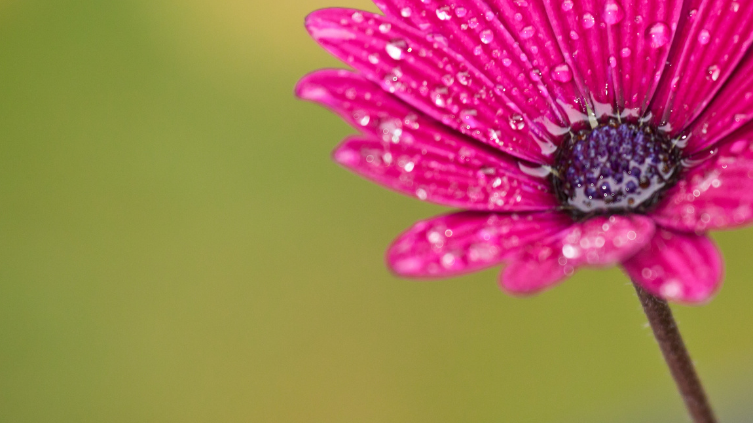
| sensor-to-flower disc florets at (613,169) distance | 13.3 cm |
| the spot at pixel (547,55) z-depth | 13.4 cm |
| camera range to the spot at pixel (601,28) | 13.4 cm |
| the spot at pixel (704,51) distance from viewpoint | 12.8 cm |
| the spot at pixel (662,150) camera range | 13.4 cm |
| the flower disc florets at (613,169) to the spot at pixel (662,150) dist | 0.5 cm |
